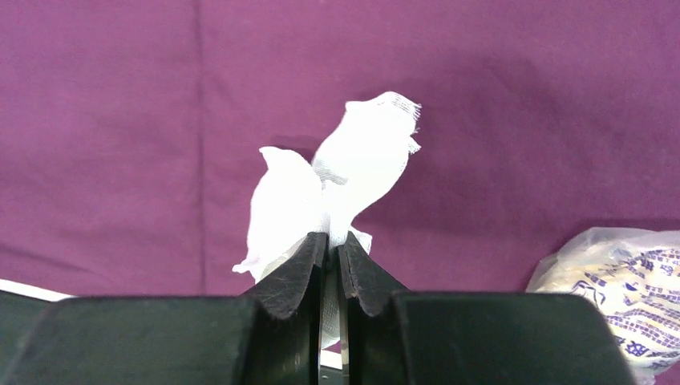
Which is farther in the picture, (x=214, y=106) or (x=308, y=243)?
(x=214, y=106)

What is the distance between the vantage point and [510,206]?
0.592 feet

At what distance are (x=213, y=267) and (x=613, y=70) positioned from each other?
0.239 metres

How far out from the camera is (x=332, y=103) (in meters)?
0.175

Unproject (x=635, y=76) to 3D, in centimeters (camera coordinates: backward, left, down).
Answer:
(-15.0, -13.0, -5.0)

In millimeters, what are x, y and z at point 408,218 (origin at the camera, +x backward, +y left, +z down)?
(-192, -39, 15)

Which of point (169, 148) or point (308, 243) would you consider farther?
point (169, 148)

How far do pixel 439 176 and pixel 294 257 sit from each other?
0.337 feet

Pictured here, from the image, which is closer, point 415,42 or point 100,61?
point 415,42

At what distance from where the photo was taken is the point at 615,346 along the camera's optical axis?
0.101 ft

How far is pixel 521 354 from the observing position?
0.030m

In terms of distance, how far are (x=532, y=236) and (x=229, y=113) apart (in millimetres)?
174

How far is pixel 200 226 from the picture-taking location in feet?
0.710

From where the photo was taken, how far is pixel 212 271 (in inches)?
9.01

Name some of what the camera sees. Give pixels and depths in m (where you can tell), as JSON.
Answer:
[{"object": "clear packet", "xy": [610, 273]}, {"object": "white gauze wad", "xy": [345, 177]}, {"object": "purple cloth", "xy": [121, 120], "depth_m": 0.198}]

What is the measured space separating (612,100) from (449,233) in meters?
0.097

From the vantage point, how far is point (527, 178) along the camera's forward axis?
6.83 inches

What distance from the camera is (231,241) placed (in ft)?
0.712
